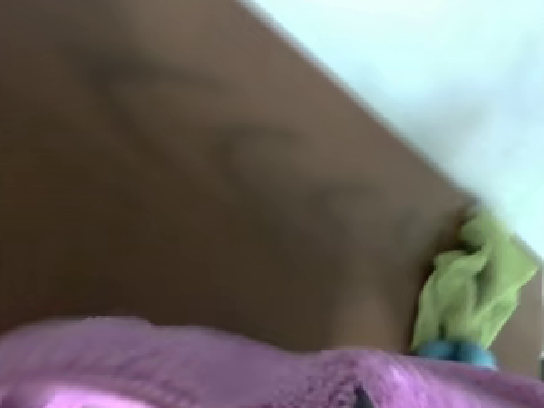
the spot at (225,157) depth (from camera) (inches):
14.2
the spot at (446,287) distance to camera (inches):
22.5
the spot at (45,15) distance to camera (inches):
10.8
direct distance the spot at (446,287)–the spot at (443,207) (inches):
3.9
depth of the spot at (103,223) (inches):
11.4
the spot at (243,189) depth (inches):
14.6
nearest to cam (the spot at (443,207)|the spot at (168,29)):
spot at (168,29)
